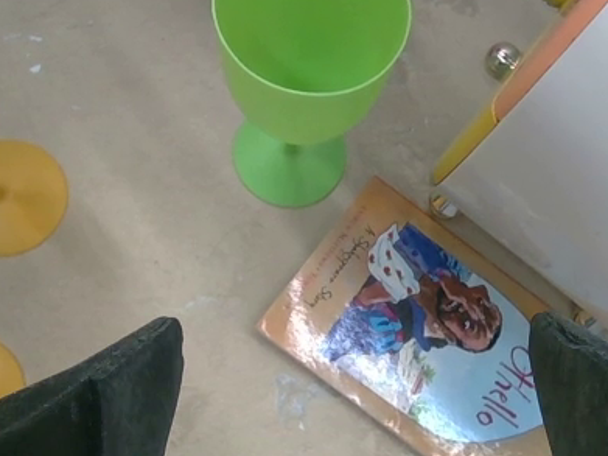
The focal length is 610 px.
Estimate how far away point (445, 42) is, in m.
0.448
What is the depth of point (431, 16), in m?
0.451
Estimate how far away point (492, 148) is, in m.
0.257
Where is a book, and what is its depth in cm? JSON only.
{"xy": [397, 312], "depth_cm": 39.3}
